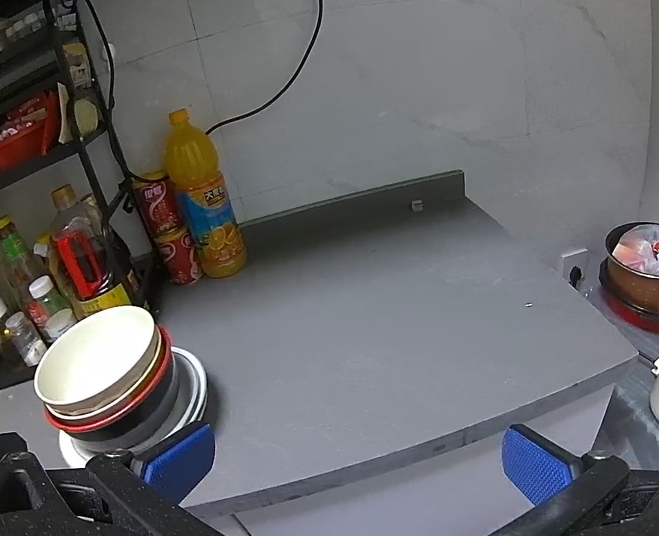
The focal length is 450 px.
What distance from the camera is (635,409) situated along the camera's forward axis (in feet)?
1.953

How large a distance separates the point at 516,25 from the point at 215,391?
779 millimetres

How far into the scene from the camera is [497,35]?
27.17 inches

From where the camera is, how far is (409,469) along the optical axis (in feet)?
1.350

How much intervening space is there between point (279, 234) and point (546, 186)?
0.559 meters

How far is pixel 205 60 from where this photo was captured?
0.634 meters

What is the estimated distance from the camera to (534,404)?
1.321 ft

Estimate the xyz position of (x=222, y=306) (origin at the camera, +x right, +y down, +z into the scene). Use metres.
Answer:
(-0.159, 0.055, 0.653)

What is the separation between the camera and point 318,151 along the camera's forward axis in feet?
2.440

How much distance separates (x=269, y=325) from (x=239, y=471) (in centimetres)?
22.7

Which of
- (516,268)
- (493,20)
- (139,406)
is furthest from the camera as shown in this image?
(493,20)

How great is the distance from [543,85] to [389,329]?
592 mm

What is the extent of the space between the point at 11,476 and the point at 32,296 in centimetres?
65.4

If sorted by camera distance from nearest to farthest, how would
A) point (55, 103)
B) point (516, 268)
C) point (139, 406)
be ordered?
point (139, 406)
point (55, 103)
point (516, 268)

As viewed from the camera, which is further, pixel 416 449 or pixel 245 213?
pixel 245 213

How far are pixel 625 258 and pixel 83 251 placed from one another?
0.949 meters

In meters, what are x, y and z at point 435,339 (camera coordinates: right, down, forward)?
(0.122, 0.081, 0.503)

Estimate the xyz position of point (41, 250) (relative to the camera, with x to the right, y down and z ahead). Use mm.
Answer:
(-422, -37, 562)

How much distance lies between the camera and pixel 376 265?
0.663 metres

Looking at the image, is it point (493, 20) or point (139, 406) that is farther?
point (493, 20)

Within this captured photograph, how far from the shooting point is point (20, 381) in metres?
0.593

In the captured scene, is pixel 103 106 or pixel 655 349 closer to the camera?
pixel 103 106

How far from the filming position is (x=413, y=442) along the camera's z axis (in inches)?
15.42
